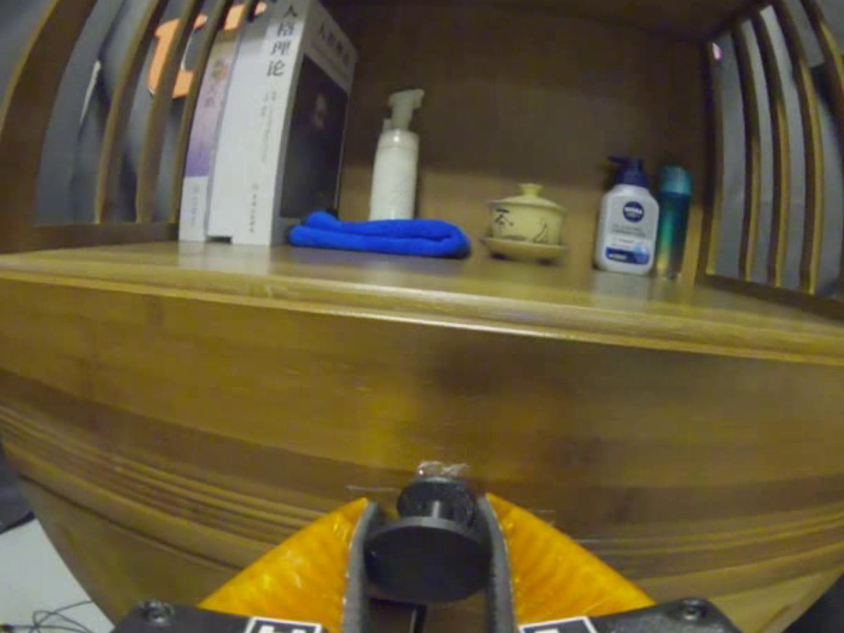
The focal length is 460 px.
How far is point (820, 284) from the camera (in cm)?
25.3
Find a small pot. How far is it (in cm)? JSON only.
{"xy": [524, 217], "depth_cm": 39.5}
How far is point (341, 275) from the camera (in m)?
0.170
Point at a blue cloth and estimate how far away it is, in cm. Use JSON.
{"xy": [418, 238], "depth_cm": 34.6}
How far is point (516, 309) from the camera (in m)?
0.141
